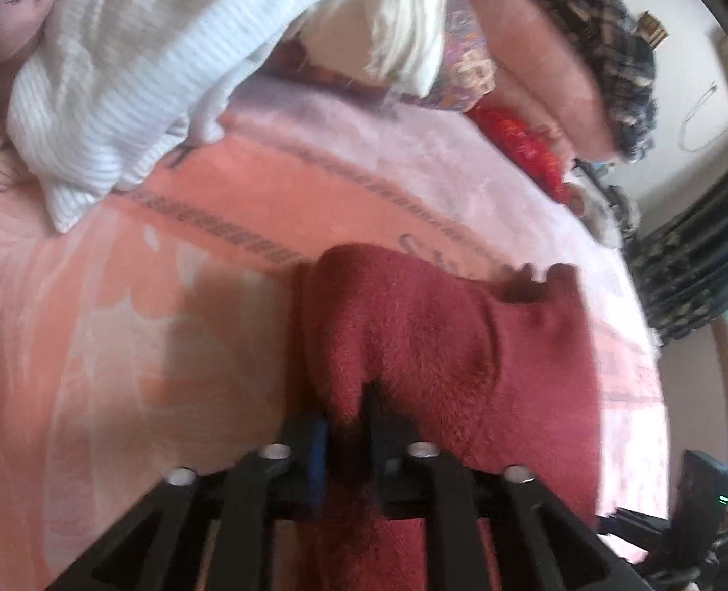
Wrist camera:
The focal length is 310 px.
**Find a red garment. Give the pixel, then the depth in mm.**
x=424, y=331, 141 millimetres

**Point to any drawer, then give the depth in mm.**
No drawer in view, so I can't say.

